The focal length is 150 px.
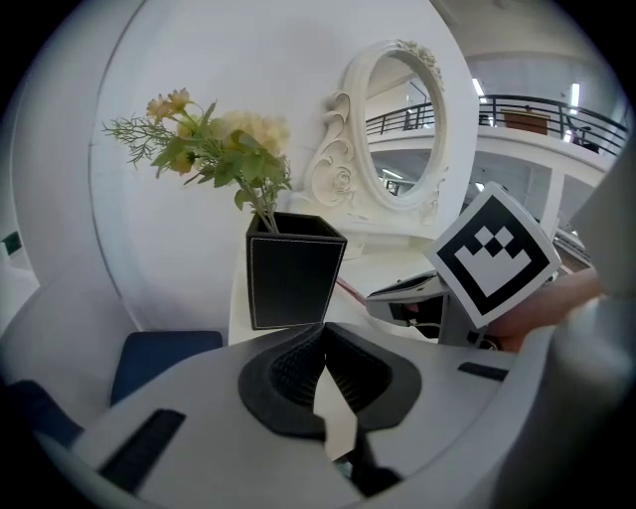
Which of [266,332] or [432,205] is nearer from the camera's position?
[266,332]

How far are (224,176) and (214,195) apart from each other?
0.246 metres

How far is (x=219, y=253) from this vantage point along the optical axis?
0.372 metres

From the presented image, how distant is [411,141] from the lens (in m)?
2.727

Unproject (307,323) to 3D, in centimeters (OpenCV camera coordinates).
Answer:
(-1.6, 8.8, 17.2)

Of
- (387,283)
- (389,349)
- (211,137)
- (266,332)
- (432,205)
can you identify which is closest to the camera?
(389,349)

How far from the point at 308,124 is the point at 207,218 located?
352 mm

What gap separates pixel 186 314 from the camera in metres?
0.395

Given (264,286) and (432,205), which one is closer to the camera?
(264,286)

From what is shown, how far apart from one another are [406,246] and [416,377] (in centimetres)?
67.7

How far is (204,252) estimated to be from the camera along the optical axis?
352 mm

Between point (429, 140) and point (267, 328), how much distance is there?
397.5 cm

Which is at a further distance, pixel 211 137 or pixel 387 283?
pixel 387 283

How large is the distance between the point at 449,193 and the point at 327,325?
0.960m

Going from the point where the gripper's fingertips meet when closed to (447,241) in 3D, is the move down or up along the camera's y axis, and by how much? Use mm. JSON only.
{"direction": "up", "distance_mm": 60}

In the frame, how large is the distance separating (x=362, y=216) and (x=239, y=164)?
35.6 cm

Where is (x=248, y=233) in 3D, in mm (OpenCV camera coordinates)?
(-54, -14, 106)

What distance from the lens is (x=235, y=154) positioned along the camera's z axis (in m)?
0.122

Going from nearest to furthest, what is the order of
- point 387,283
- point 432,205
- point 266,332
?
point 266,332 → point 387,283 → point 432,205

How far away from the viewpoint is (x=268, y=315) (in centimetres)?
14.6

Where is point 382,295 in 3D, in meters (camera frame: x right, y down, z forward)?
(0.073, 0.052, 0.167)

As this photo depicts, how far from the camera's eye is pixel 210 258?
14.48 inches

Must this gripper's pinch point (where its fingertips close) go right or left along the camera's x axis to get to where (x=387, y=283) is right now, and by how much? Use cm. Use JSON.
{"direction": "right", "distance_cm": 13.5}

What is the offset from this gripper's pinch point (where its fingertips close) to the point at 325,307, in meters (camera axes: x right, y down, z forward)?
(-0.002, 0.012, 0.057)

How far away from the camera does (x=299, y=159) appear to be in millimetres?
359

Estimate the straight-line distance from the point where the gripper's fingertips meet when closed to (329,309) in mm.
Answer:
106

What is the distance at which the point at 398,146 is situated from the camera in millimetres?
3056
